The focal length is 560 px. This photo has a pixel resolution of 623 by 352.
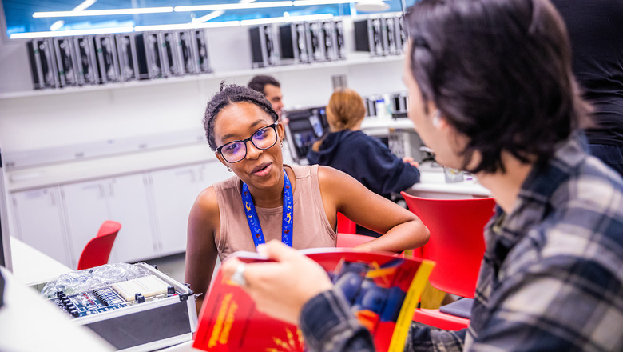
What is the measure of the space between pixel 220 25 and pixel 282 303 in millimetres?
4825

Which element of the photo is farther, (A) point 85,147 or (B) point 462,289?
(A) point 85,147

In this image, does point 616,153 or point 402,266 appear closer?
point 402,266

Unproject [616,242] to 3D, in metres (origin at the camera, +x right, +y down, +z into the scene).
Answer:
(0.33, 0.07, 0.60)

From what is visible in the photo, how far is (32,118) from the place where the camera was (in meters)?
5.22

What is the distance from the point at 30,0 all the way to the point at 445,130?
14.9ft

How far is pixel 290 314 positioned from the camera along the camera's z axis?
68cm

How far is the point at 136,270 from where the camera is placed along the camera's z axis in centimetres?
147

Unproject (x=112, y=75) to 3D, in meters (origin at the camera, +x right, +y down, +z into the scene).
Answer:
(-1.81, -0.91, 5.08)

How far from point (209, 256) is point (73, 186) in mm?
3572

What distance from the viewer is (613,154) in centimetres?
163

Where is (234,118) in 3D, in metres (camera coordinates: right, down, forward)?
(-0.22, -0.16, 1.57)

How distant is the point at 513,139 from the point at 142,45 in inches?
193

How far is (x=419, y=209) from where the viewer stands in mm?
2049

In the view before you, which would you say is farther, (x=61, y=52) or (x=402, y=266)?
(x=61, y=52)

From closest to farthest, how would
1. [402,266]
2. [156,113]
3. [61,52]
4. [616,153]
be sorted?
[402,266] < [616,153] < [61,52] < [156,113]

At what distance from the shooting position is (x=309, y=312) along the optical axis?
2.15 ft

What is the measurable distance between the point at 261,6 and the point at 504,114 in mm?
5122

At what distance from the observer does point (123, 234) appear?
4.94m

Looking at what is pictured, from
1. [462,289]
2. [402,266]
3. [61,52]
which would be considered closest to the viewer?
[402,266]

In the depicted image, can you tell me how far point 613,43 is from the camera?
1.59m

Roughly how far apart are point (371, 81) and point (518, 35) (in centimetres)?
616

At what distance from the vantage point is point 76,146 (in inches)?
211
